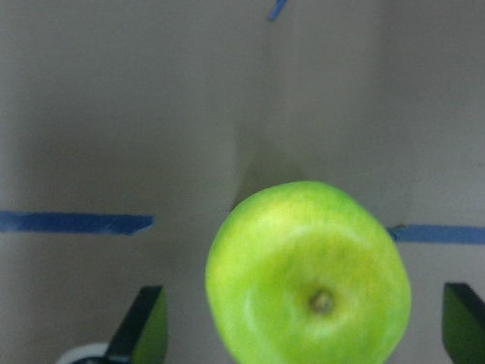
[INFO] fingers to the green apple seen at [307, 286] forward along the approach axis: 10 millimetres
